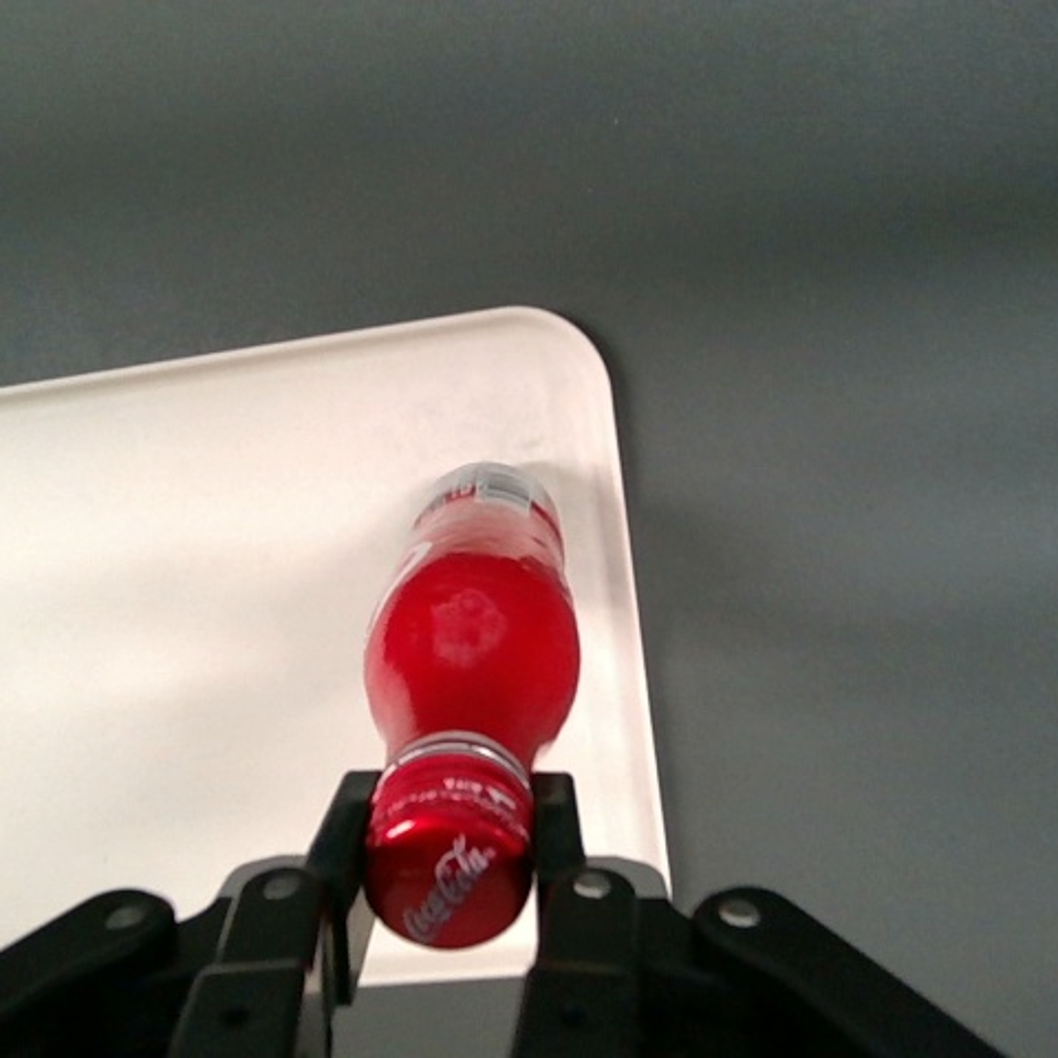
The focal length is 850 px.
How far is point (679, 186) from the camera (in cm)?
30.5
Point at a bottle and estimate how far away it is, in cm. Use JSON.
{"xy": [472, 660], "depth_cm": 16.3}
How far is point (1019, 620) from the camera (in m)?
0.319
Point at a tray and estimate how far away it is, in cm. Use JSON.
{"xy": [80, 600], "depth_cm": 34.6}
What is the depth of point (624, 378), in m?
0.317
